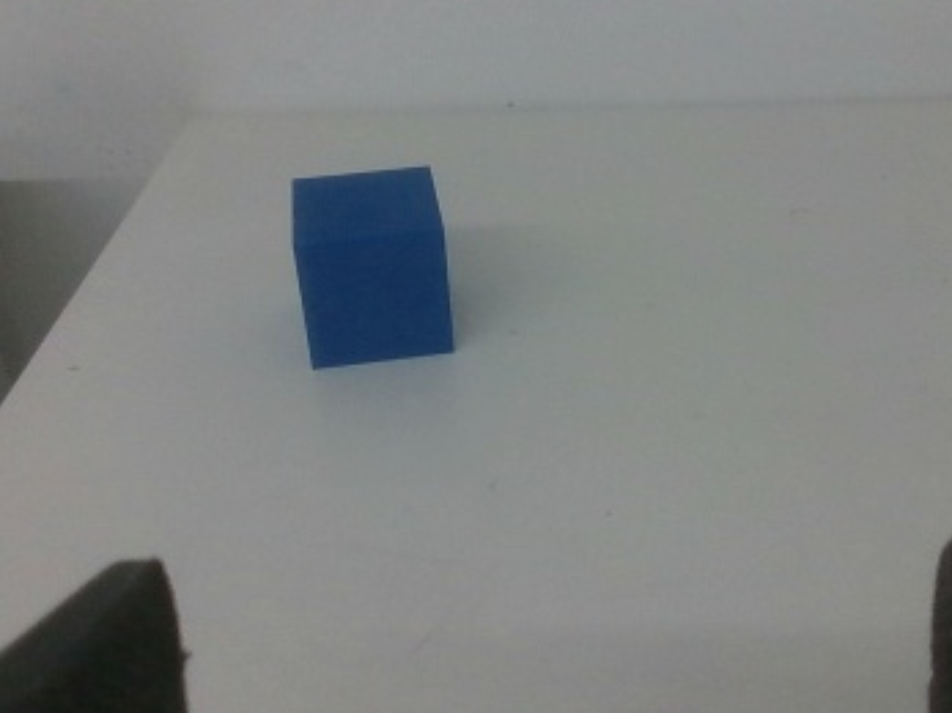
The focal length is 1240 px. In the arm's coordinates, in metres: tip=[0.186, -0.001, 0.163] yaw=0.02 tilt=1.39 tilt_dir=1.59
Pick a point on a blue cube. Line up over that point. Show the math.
Blue cube: pixel (377, 261)
Spot straight below the gripper: below the picture
Error right in the picture ≈ -0.057 m
Error up in the picture ≈ 0.291 m
Picture right, in the arm's axes = (cos(yaw), sin(yaw)) = (cos(0.02), sin(0.02)) = (1.000, 0.020)
Picture up, in the arm's axes = (-sin(yaw), cos(yaw)) = (-0.020, 1.000)
Move = error right * picture right + error up * picture up = -0.057 * (1.000, 0.020) + 0.291 * (-0.020, 1.000) = (-0.063, 0.290) m
Target = tip + move = (0.186, -0.001) + (-0.063, 0.290) = (0.123, 0.289) m
Length of the move = sqrt((-0.063)^2 + 0.290^2) = 0.297 m
Already lined up (within 0.02 m)? 0.297 >= 0.02, so no
